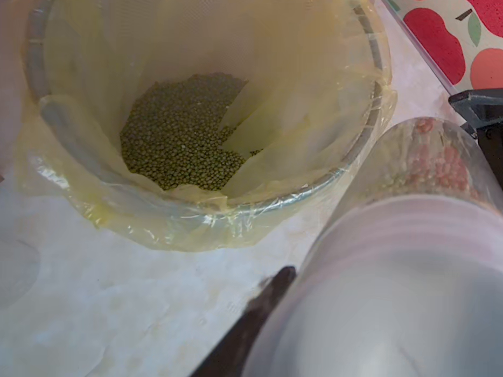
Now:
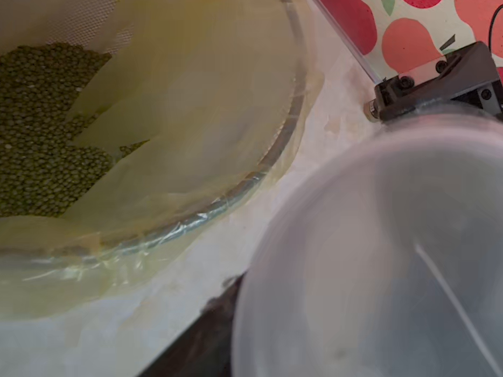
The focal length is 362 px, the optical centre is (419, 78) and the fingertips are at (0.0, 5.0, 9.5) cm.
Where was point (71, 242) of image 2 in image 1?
[210, 199]
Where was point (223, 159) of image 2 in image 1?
[316, 160]
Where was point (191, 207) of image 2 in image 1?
[288, 189]
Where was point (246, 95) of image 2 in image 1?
[336, 108]
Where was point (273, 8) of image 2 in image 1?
[359, 39]
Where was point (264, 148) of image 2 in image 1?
[344, 150]
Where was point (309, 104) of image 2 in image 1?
[384, 117]
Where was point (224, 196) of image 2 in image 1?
[311, 184]
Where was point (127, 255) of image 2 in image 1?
[242, 216]
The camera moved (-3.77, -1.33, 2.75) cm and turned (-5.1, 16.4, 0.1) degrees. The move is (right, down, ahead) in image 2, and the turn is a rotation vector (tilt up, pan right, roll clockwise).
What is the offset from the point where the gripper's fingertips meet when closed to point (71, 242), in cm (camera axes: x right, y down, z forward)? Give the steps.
Match in image 1: (210, 199)
Lens distortion: small
Without the rotation = (210, 199) rotated by (5.1, -16.4, -0.1) degrees = (49, 190)
Parallax in y = 190 - 242 = -52 px
Pixels from centre = 190 - 78 = 112 px
Depth = (focal length × move down - pixels from centre × move ahead) / parallax = (362 × (-1.33) - 112 × 2.75) / (-52) = (-481.46 - 308) / (-52) = -789.46 / (-52) = 15.2 cm
Right of the camera ≈ -14.7 cm
Down from the camera ≈ 6.5 cm
Offset = (right, down, depth) - fingertips = (-14.7, 6.5, 15.2) - (0.0, 5.0, 9.5) = (-14.7, 1.5, 5.7) cm
Between the fingers? no
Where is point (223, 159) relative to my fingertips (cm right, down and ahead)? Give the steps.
Match in image 1: (316, 160)
Lens distortion: small
Without the rotation = (316, 160) rotated by (5.1, -16.4, -0.1) degrees = (194, 136)
Parallax in x = 194 - 223 = -29 px
Pixels from centre = 194 - 419 = -225 px
Depth = (focal length × move right - pixels from centre × move ahead) / parallax = (362 × (-3.77) - (-225) × 2.75) / (-29) = (-1364.74 - (-618.75)) / (-29) = -745.99 / (-29) = 25.7 cm
Right of the camera ≈ -14.0 cm
Down from the camera ≈ 5.4 cm
Offset = (right, down, depth) - fingertips = (-14.0, 5.4, 25.7) - (0.0, 5.0, 9.5) = (-14.0, 0.4, 16.2) cm
Between the fingers? no
